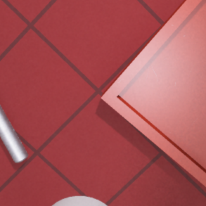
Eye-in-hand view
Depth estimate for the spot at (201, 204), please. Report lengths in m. about 0.234 metres
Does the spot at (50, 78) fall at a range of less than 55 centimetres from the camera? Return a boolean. true
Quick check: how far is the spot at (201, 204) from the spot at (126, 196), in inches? about 1.8 inches
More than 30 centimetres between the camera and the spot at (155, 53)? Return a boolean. false
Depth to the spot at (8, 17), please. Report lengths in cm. about 21.8 centimetres
